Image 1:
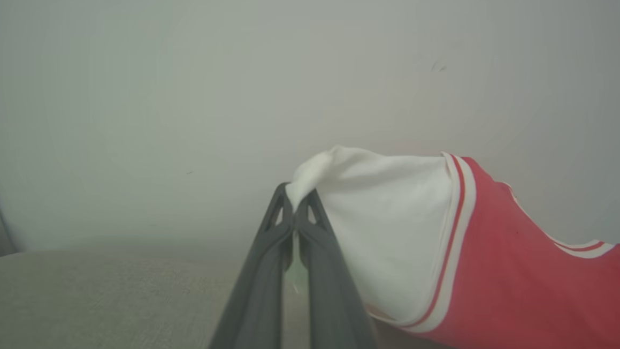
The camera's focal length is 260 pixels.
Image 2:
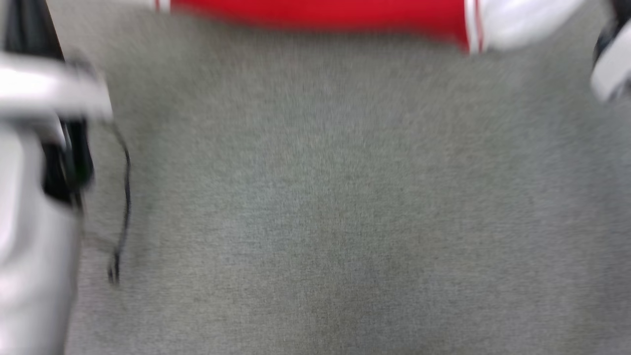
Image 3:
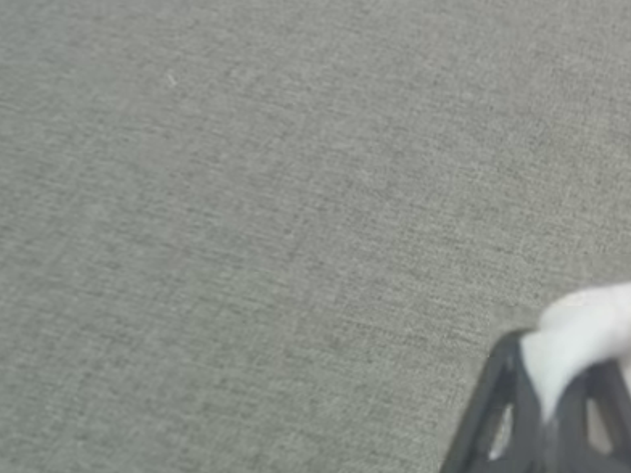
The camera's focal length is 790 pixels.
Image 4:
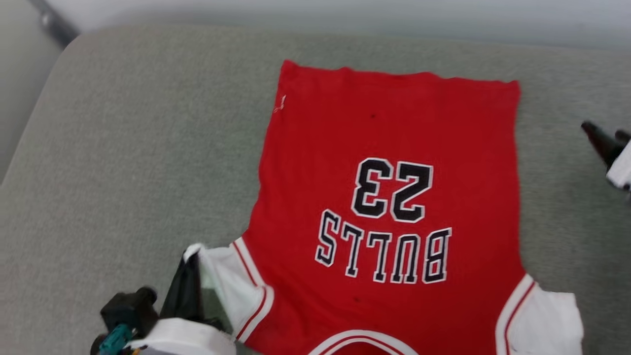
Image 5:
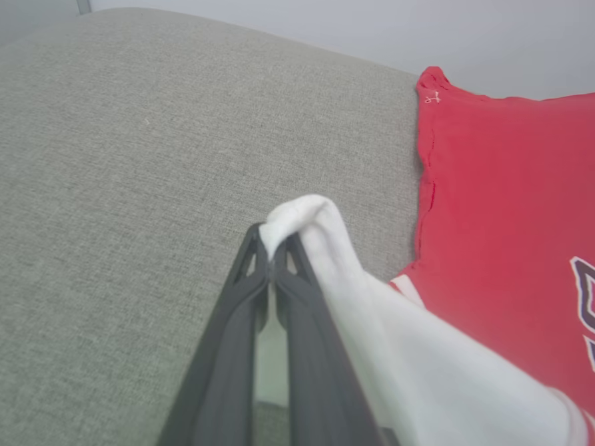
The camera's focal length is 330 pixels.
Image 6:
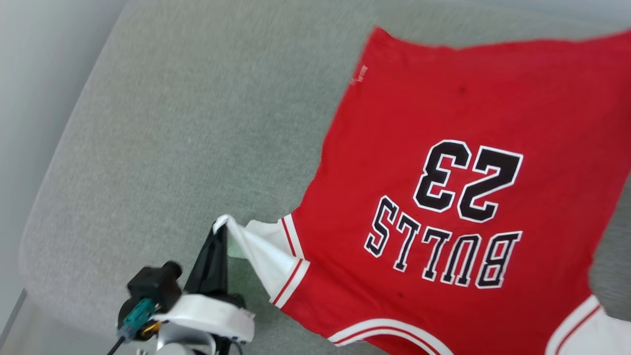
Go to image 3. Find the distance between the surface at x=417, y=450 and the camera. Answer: 17.2 centimetres.
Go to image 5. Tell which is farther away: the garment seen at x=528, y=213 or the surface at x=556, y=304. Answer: The garment seen at x=528, y=213.
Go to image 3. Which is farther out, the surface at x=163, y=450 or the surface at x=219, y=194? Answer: The surface at x=219, y=194.
